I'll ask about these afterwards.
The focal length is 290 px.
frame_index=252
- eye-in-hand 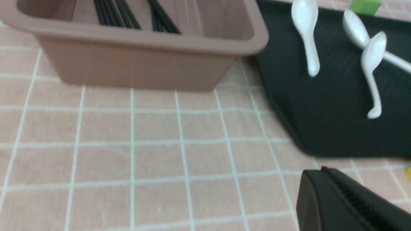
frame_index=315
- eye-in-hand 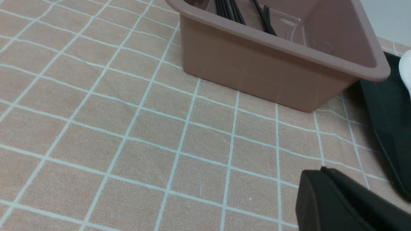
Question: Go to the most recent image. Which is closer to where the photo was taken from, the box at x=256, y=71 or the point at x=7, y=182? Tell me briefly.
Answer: the point at x=7, y=182

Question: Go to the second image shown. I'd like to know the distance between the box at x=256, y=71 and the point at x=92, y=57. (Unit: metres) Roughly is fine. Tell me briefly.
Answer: About 0.17 metres.

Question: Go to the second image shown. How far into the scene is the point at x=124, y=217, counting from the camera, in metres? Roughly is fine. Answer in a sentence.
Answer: The point at x=124, y=217 sits about 0.21 metres away.

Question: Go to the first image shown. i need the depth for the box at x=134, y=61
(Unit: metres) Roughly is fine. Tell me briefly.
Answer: Looks like 0.27 metres.

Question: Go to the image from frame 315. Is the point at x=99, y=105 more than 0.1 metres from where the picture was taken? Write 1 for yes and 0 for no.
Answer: 1

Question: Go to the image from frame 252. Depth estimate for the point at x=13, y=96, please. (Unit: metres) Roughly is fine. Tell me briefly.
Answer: Estimated at 0.28 metres.

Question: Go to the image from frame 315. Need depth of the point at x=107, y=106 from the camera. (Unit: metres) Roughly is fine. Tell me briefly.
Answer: 0.27 metres, roughly.

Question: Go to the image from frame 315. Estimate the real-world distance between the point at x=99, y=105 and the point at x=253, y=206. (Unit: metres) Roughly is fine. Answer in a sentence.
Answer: I'd say 0.17 metres.

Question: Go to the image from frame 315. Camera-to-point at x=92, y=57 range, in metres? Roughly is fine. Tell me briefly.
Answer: Depth: 0.31 metres.

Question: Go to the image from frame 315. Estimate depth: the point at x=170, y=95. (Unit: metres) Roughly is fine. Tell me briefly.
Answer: Depth: 0.30 metres.

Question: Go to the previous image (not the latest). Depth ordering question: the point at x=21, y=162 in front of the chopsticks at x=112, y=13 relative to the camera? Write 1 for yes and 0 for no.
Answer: 1

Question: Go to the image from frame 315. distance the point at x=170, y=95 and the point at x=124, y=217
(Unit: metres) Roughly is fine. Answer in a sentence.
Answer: I get 0.14 metres.

